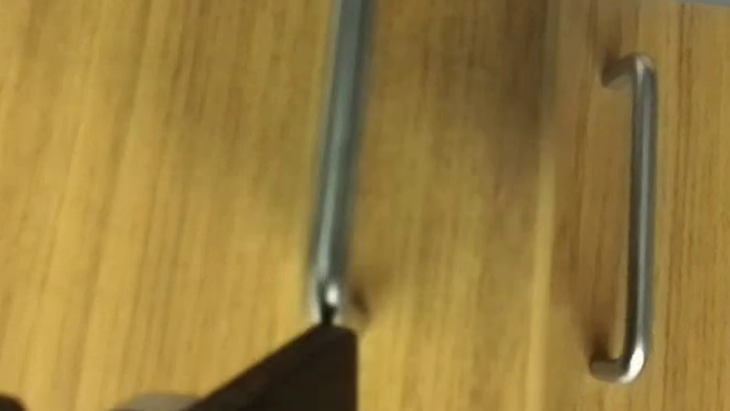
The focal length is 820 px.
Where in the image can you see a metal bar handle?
(348,64)

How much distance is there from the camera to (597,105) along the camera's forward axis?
31.0 centimetres

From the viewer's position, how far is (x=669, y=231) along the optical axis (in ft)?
0.985

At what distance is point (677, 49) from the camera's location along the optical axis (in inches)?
12.64

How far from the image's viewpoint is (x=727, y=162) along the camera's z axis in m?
0.309

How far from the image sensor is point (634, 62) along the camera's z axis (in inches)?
12.00

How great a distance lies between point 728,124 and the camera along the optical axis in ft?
1.030
